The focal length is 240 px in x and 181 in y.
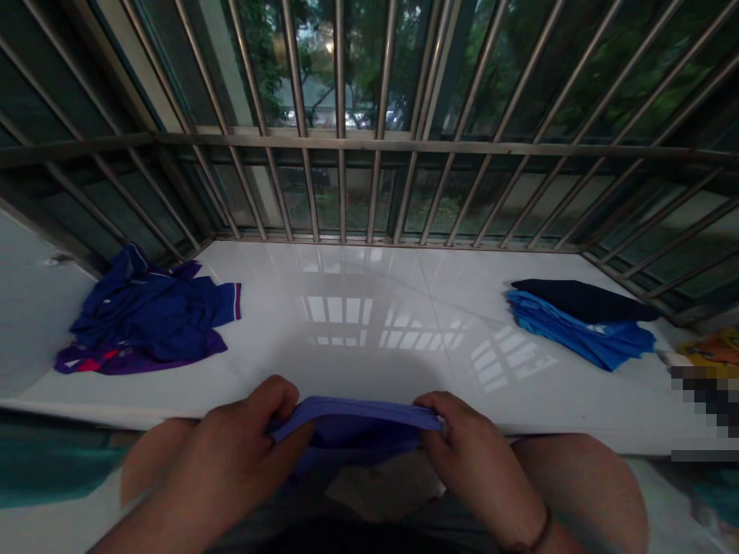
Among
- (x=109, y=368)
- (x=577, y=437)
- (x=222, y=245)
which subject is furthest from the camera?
(x=222, y=245)

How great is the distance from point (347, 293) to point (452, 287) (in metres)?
0.516

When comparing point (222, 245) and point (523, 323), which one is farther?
point (222, 245)

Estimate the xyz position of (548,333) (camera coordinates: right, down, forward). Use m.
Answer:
(0.423, 0.177, 0.598)

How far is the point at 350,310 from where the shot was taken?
1369 mm

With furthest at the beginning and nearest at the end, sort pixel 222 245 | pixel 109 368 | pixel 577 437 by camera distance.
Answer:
pixel 222 245, pixel 577 437, pixel 109 368

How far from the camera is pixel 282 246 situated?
3.059 ft

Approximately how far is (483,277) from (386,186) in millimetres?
630

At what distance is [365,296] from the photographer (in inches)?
49.96

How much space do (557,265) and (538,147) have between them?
0.577 meters

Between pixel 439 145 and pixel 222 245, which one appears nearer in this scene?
pixel 439 145

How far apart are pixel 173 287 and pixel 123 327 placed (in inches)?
6.32

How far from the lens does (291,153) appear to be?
2.198 ft

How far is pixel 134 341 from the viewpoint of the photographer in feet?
1.672

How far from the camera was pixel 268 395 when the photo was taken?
203 millimetres

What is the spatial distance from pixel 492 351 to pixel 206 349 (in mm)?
1975

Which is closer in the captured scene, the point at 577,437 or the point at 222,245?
the point at 577,437

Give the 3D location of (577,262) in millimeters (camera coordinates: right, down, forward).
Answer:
(769, -74, 922)

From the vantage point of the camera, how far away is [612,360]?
542 millimetres

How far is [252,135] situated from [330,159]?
230 millimetres

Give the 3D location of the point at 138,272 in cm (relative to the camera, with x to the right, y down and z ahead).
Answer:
(-59.4, -1.5, 58.1)

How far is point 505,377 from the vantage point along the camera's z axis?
175.7 cm

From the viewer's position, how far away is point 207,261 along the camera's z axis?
94.4cm
